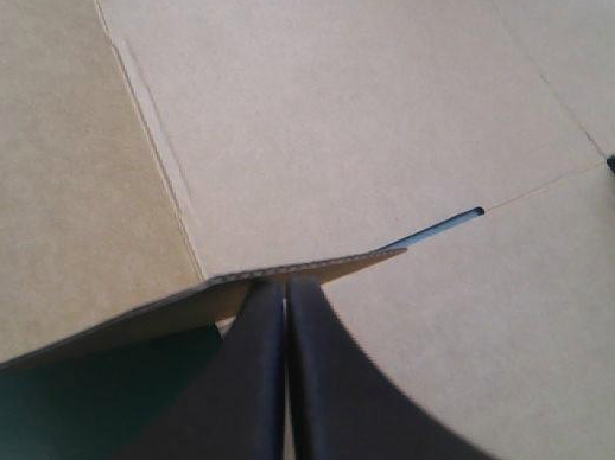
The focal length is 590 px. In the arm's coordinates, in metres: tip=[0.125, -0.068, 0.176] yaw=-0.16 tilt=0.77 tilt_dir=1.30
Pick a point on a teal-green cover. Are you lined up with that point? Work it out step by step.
Teal-green cover: pixel (23, 423)
Spot straight below the gripper: (256, 368)
Gap right in the image ≈ -0.081 m
Gap up in the image ≈ -0.016 m
Image right, in the arm's axes = (cos(yaw), sin(yaw)) = (cos(-0.16), sin(-0.16)) = (0.987, -0.159)
Image up, in the arm's axes = (-sin(yaw), cos(yaw)) = (0.159, 0.987)
Move = gap right · image right + gap up · image up = -0.081 · (0.987, -0.159) + (-0.016) · (0.159, 0.987) = (-0.082, -0.003) m
Goal = tip + move = (0.125, -0.068) + (-0.082, -0.003) = (0.043, -0.071) m
Length of the move = √((-0.082)² + (-0.003)²) = 0.082 m
Lined up (within 0.02 m)? 0.082 ≥ 0.02, so no
